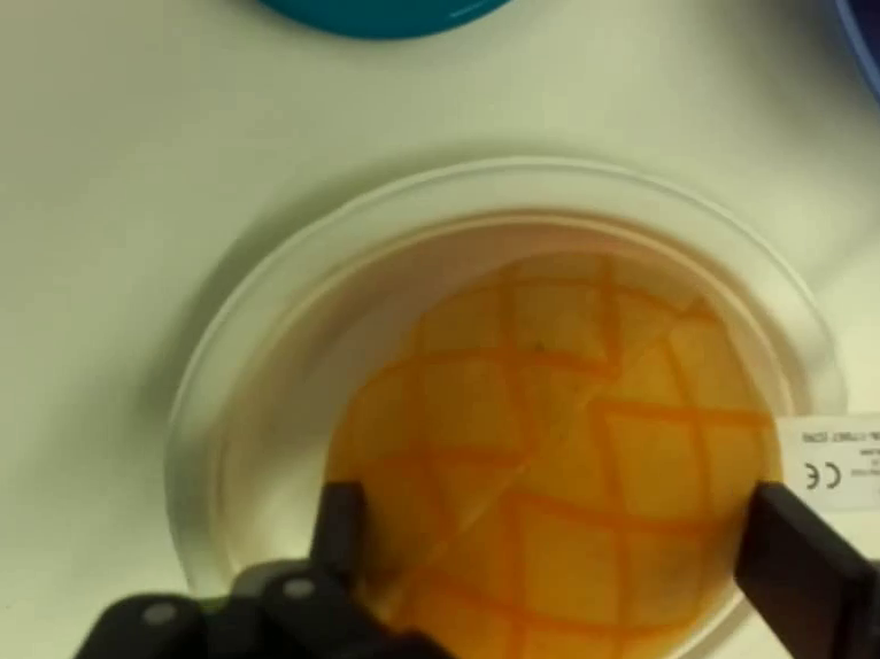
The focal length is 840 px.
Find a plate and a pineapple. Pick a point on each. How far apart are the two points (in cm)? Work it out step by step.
Plate: at (522, 185), depth: about 19.0 cm
Pineapple: at (568, 436), depth: about 14.4 cm
Difference in the image plane: about 5.6 cm
Depth difference = 19.0 - 14.4 = 4.6 cm
Straight-line distance = sqrt(difference in the image plane^2 + depth difference^2) = sqrt(5.6^2 + 4.6^2) = 7.2 cm
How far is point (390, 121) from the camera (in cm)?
19.8
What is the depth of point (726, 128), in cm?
20.0
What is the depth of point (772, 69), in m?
0.20
